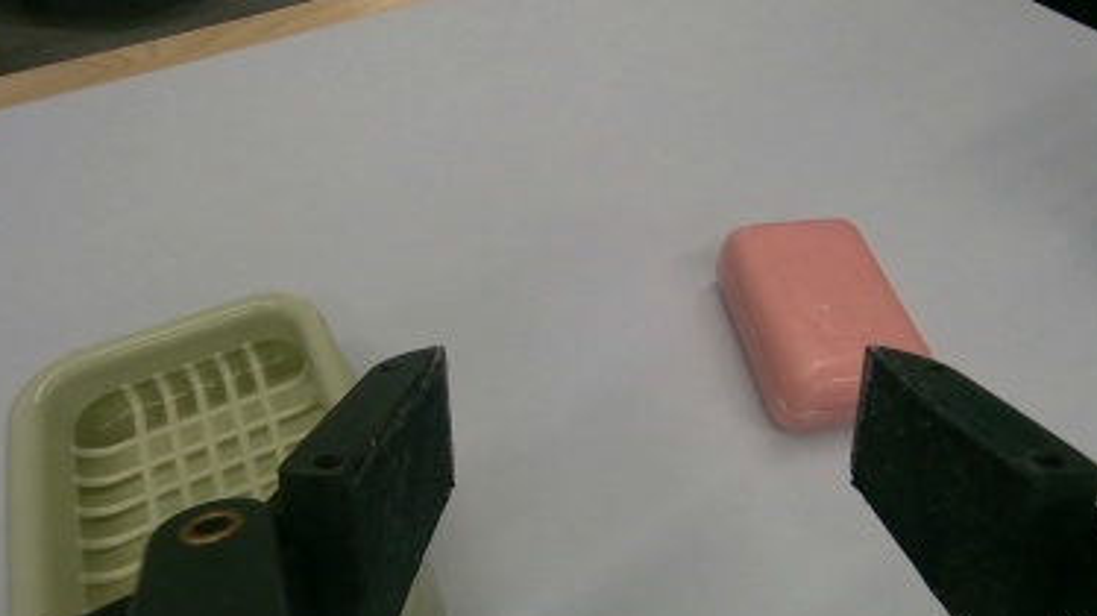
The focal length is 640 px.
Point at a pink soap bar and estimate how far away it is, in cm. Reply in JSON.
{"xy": [813, 303], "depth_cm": 21.4}
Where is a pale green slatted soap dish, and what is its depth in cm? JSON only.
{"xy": [156, 423], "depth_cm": 19.0}
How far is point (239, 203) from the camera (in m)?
0.268
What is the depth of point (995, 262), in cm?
27.0
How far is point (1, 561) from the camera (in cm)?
17.9
